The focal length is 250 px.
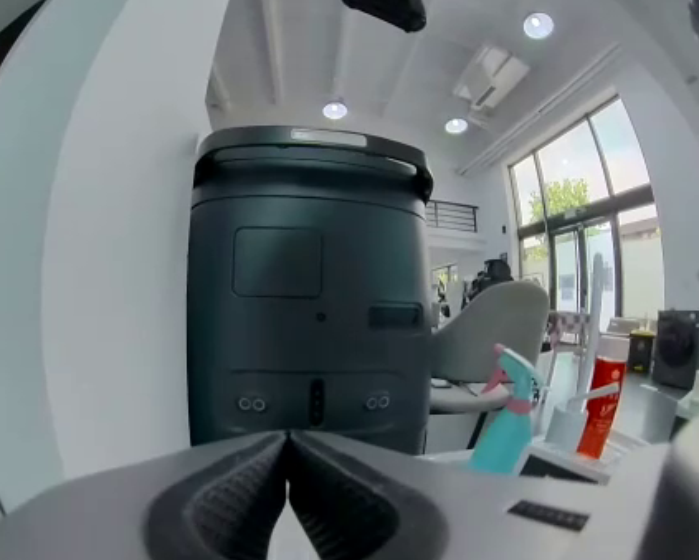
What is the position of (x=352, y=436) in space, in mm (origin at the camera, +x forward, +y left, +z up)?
(416, -18, -289)

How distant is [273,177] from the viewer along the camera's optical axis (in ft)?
1.39

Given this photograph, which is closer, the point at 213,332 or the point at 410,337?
the point at 213,332

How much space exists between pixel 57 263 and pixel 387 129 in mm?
6803

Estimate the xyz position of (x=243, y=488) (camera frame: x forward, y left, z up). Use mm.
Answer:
(62, 32, -71)

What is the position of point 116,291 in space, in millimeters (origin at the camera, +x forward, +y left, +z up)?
(163, 207, -5)

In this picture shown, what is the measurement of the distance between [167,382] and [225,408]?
0.477ft

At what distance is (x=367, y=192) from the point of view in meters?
0.48

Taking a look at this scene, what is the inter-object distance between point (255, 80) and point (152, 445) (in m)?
6.25

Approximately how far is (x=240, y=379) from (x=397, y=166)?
1.661 ft

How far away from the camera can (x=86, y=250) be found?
126 millimetres

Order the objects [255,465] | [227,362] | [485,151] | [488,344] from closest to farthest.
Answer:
[255,465], [227,362], [488,344], [485,151]

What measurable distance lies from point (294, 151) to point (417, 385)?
0.51m

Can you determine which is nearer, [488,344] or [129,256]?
[129,256]

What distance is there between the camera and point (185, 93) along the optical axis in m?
0.28

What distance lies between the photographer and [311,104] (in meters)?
5.17

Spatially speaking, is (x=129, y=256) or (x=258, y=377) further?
(x=258, y=377)

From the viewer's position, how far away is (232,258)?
0.39m

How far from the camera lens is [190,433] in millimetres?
337

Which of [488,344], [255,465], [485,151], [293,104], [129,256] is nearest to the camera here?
[255,465]

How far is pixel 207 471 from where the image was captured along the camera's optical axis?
0.181ft

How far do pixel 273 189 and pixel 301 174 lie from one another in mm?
59

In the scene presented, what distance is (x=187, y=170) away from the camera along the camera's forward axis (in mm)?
310
